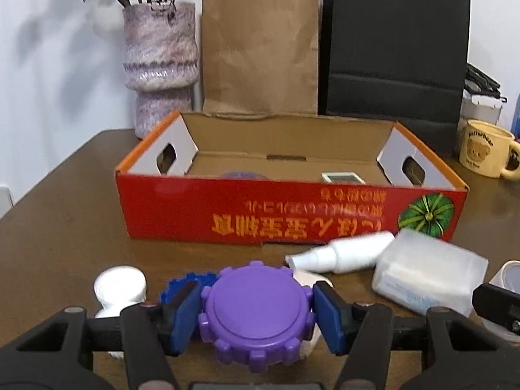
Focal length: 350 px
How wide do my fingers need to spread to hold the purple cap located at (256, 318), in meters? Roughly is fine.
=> 0.05
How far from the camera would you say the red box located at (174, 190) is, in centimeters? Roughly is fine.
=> 29
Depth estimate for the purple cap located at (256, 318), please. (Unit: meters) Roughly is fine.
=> 0.14
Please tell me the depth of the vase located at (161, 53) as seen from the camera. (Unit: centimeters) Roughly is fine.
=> 50
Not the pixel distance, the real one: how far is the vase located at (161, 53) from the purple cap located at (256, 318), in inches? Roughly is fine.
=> 19
